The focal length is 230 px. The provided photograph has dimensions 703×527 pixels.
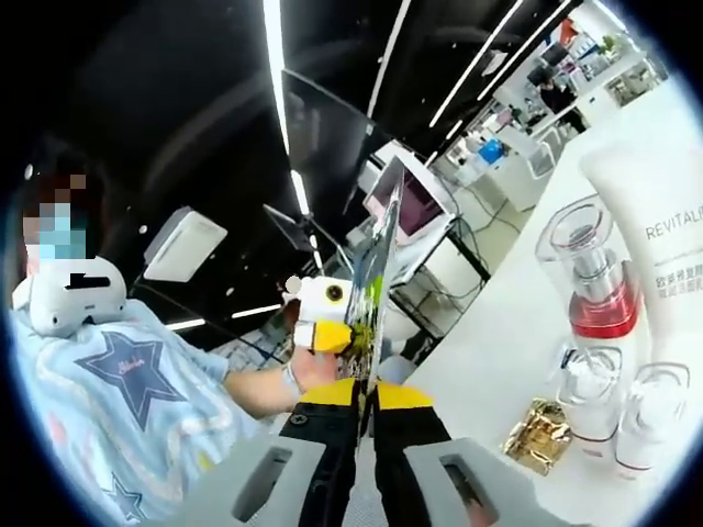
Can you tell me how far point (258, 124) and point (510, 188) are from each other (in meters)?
2.88

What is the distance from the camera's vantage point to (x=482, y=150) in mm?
2328

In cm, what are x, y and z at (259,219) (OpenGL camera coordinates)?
(-148.5, 77.8, -292.6)

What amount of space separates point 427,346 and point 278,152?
2482 mm

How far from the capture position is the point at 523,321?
26.5 cm

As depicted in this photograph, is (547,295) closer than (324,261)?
Yes

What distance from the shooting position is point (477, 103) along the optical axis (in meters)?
3.58

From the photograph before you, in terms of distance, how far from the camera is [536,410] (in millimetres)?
146

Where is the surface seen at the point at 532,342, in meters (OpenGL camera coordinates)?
(0.202, -0.082, -0.222)

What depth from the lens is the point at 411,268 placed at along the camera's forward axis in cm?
55.1

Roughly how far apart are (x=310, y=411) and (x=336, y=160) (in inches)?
29.40

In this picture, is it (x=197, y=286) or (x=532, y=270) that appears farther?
(x=197, y=286)

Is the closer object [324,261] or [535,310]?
[535,310]

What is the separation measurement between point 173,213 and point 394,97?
346.3 cm

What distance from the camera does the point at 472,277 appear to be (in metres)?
1.92

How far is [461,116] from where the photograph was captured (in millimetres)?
3780

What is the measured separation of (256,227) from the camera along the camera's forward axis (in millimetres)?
3015

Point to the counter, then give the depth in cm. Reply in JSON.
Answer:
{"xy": [516, 329], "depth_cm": 26.4}
